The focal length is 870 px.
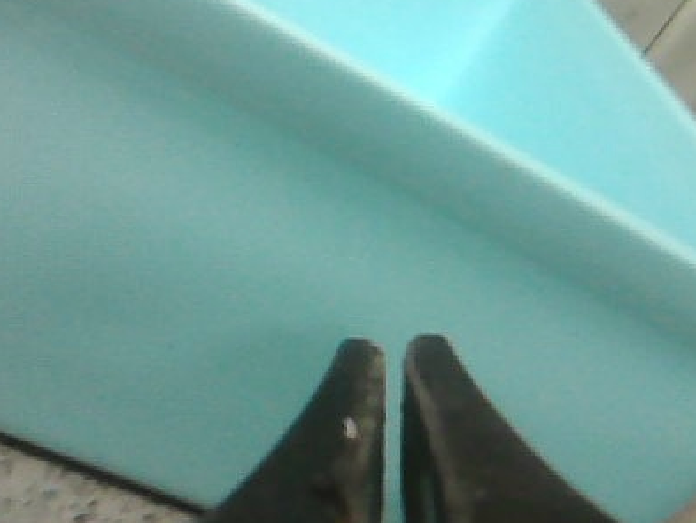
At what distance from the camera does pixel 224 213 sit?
0.485ft

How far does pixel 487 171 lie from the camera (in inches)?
5.53

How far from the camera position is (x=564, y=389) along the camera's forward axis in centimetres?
17.0

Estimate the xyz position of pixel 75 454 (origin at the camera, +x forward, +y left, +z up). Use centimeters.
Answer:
(18.4, 5.5, -3.9)

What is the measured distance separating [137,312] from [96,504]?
0.047 meters

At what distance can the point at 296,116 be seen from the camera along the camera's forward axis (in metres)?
0.136

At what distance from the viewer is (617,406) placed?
0.172 metres

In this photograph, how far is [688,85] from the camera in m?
0.683

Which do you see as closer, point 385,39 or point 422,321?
point 422,321

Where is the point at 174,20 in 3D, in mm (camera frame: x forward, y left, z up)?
(127, 25, 35)

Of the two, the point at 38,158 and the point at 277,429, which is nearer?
the point at 38,158

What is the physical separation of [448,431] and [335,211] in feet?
0.212

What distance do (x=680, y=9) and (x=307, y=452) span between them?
65.8cm

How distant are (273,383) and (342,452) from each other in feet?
0.294

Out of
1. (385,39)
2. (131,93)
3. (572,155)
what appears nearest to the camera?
(131,93)

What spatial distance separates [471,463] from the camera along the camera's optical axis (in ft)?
0.270

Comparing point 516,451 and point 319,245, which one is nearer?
point 516,451

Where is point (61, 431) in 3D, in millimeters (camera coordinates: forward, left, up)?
(180, 56, -33)

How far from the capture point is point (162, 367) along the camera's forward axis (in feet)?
0.554

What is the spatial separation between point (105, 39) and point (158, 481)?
97mm

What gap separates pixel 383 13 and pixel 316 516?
390 mm

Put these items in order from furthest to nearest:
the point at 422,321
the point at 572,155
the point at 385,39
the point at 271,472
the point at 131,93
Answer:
the point at 385,39 > the point at 572,155 > the point at 422,321 > the point at 131,93 > the point at 271,472

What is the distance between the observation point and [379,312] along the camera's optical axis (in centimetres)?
16.0
